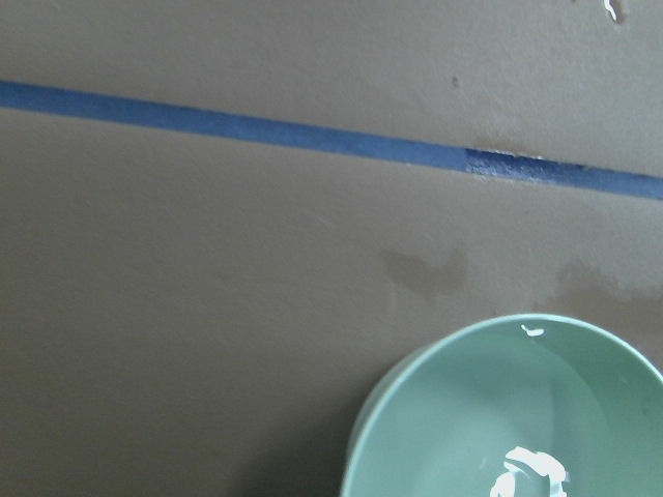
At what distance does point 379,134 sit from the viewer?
0.191 m

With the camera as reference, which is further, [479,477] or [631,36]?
[631,36]

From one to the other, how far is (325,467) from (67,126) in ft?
0.504

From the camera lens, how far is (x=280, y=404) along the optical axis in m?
0.176

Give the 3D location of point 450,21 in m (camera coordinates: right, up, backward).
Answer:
(0.049, 0.095, -0.199)

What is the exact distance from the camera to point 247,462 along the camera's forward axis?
0.172 metres

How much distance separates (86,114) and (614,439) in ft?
0.739

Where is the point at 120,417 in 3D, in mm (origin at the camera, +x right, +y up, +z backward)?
(-73, -57, -166)

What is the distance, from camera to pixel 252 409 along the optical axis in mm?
174

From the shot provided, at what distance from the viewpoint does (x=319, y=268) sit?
7.17 inches

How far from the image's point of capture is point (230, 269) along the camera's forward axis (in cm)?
17.6

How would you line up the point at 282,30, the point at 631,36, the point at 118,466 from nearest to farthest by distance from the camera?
the point at 118,466, the point at 282,30, the point at 631,36

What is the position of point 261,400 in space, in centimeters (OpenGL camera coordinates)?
(-2.5, -5.4, -17.5)

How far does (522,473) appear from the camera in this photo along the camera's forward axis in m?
0.182

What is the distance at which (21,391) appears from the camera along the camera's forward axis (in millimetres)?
161

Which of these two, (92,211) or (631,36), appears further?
(631,36)

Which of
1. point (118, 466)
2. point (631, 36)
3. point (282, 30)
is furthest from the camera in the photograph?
point (631, 36)

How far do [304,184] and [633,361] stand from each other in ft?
0.429

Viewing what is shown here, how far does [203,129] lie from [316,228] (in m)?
0.055

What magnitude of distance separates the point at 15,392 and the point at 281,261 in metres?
0.099

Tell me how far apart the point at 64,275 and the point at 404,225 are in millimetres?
124

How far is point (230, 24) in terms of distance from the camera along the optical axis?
18.3 centimetres
